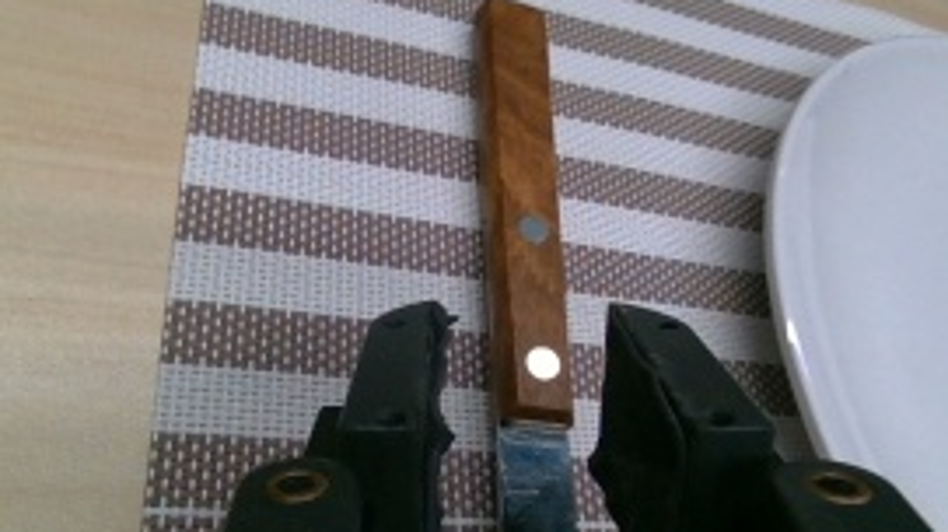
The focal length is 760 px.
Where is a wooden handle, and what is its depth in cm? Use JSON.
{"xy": [519, 197], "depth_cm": 14.5}
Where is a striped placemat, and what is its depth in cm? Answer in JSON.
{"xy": [323, 236], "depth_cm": 13.8}
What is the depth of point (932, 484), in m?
0.154
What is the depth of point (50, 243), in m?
0.122
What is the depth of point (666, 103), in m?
0.185
